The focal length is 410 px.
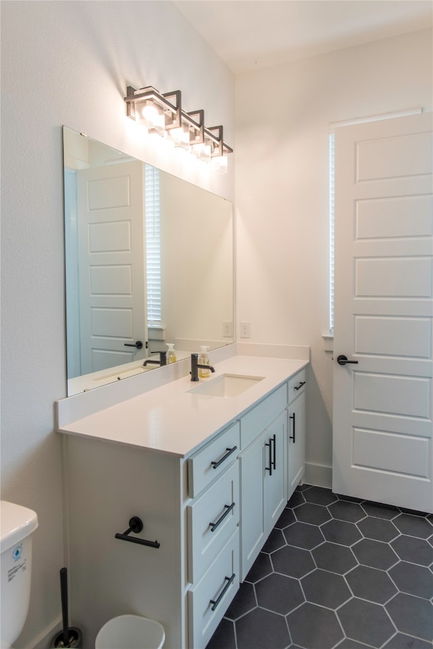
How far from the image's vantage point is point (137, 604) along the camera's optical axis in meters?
1.34

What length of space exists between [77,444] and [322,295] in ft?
5.81

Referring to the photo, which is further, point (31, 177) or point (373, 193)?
point (373, 193)

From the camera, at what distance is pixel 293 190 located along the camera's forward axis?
104 inches

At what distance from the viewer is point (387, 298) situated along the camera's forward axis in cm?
232

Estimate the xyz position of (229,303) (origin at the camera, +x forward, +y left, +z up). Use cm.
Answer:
(277, -9, 14)

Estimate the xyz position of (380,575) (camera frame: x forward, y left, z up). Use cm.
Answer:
(182, -73, -112)

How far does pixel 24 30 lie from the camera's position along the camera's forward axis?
4.20ft

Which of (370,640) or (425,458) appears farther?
(425,458)

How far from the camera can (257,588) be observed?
5.74 ft

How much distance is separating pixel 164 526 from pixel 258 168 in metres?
2.28

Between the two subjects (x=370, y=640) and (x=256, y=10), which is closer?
(x=370, y=640)

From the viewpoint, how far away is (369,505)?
2.41 meters

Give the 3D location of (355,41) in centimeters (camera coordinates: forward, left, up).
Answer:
(241, -82, 168)

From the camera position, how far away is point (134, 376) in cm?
181

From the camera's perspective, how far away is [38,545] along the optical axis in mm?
1391

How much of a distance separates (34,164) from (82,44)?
550mm

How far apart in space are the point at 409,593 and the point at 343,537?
1.37ft

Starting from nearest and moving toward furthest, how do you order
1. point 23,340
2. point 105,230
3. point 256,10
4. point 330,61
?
point 23,340, point 105,230, point 256,10, point 330,61

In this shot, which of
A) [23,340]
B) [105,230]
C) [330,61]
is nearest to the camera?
[23,340]

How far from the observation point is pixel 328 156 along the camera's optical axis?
256 cm

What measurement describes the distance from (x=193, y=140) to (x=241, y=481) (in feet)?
5.64

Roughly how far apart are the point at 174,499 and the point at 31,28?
5.11ft
